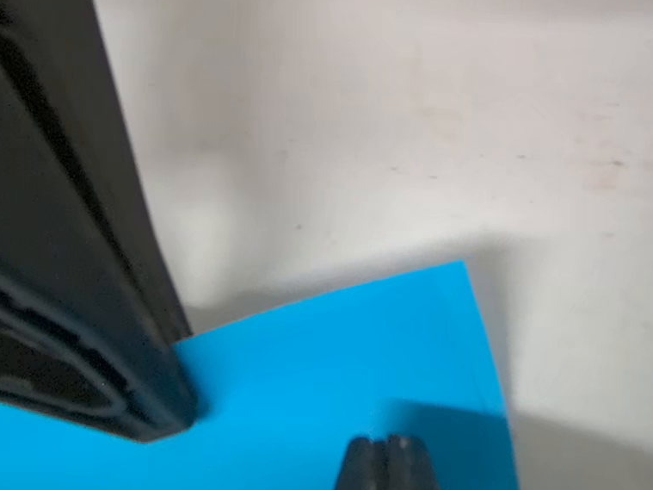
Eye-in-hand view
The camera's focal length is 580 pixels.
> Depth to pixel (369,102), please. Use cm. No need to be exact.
About 14 cm
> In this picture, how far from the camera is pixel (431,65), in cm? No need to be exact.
About 14 cm
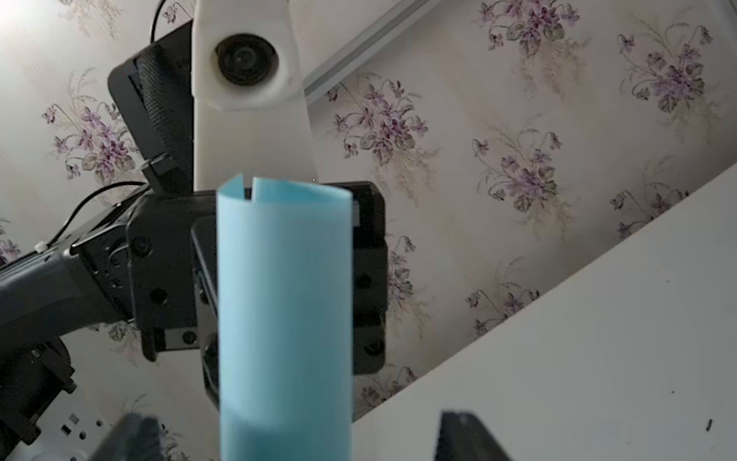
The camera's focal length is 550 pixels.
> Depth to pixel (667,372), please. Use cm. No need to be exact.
About 59 cm
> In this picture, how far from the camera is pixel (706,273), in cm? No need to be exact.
About 65 cm
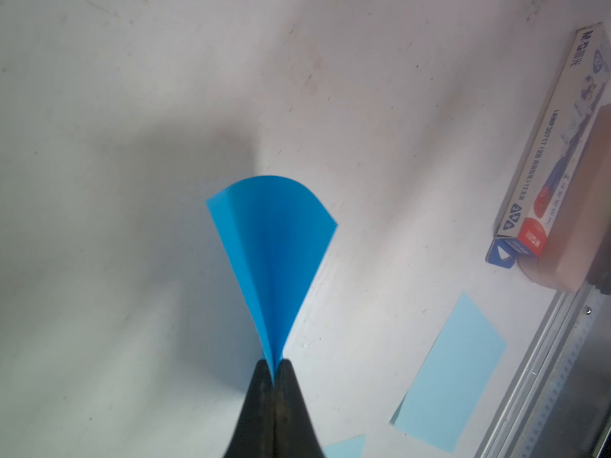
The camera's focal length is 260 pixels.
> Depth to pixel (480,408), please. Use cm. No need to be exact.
About 29 cm
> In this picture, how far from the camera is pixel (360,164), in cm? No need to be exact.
About 15 cm
